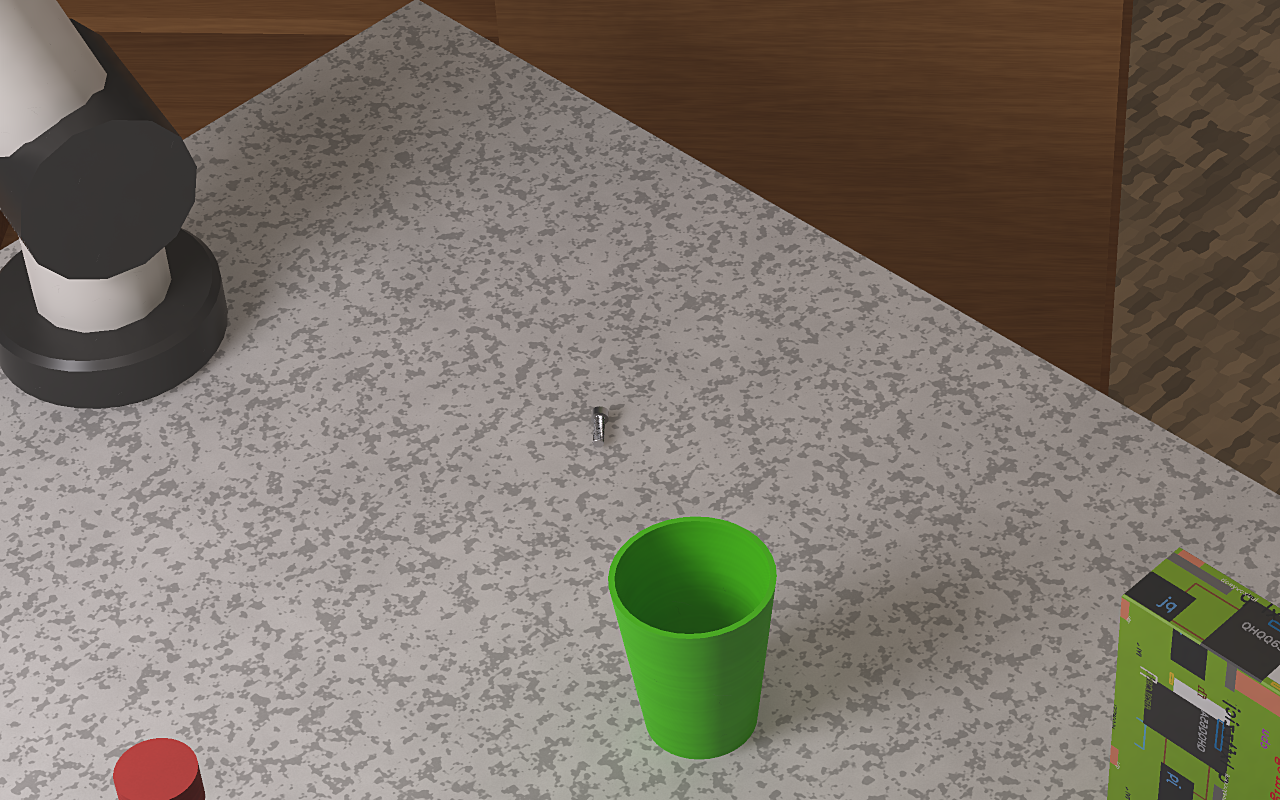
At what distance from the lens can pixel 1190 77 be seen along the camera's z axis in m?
2.980

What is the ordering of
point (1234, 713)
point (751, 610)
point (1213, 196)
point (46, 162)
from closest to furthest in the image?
1. point (1234, 713)
2. point (751, 610)
3. point (46, 162)
4. point (1213, 196)

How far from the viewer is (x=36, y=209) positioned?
1.584 meters

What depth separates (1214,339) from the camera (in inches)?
106.64

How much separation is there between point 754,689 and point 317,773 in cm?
21.3

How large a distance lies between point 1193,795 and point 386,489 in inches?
18.67

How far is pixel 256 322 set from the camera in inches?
68.11

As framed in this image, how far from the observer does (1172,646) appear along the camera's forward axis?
4.323 ft

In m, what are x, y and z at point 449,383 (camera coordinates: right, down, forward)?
(-0.103, -0.009, 1.685)

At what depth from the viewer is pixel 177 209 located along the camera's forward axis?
1.632 meters

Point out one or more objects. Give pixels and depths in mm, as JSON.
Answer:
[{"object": "cup", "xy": [695, 596], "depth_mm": 1488}]

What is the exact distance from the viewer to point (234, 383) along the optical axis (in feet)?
5.559

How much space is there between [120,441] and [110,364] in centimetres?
4.1

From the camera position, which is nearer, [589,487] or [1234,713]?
[1234,713]

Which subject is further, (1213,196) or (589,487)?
(1213,196)

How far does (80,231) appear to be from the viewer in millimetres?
1607

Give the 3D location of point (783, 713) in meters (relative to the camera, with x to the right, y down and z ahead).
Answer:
(0.069, 0.151, 1.500)

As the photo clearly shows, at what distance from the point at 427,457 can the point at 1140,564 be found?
1.230 ft
